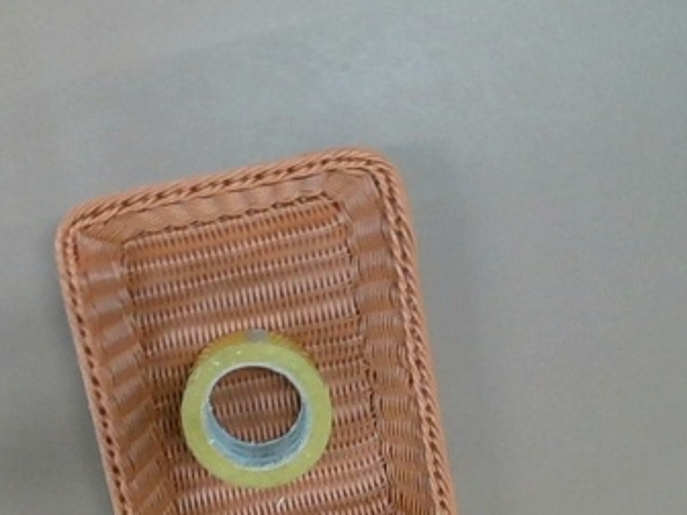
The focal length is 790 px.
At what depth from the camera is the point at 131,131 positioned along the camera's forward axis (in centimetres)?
58.1

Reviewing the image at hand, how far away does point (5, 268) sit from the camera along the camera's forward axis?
580mm

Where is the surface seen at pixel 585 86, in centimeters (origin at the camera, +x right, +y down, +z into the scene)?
(17.4, -12.4, 61.4)

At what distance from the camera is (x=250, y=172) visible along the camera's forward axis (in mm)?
532

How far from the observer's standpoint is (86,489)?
605 mm

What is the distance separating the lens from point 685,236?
63.5cm

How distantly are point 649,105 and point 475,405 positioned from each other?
257 mm

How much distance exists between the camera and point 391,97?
599 mm

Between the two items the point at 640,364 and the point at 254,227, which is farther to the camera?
the point at 640,364

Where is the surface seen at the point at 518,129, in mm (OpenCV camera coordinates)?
(127, -94, 612)

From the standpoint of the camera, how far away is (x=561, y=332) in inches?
24.91

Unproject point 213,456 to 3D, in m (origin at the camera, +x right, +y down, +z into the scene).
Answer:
(-0.096, 0.147, 0.571)

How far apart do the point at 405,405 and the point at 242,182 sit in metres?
0.200

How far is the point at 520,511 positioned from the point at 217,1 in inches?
18.06

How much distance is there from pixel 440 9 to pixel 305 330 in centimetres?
25.5

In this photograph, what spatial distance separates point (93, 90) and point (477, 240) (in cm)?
30.9

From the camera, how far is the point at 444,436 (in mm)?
632

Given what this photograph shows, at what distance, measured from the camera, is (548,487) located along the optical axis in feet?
2.118

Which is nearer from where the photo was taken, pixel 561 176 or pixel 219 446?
pixel 219 446

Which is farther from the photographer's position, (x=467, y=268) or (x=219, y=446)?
(x=467, y=268)

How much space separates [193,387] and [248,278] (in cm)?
9.2
